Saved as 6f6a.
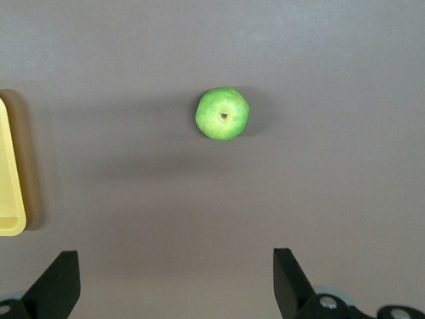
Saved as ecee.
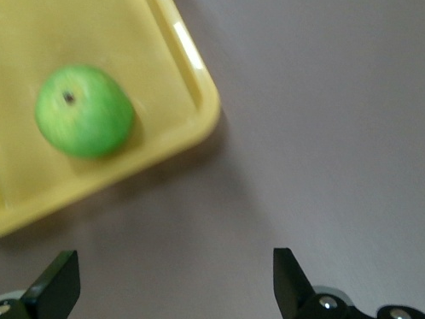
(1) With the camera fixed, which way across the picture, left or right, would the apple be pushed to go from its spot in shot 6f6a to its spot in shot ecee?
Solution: Left
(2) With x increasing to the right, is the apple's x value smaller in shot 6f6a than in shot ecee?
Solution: No
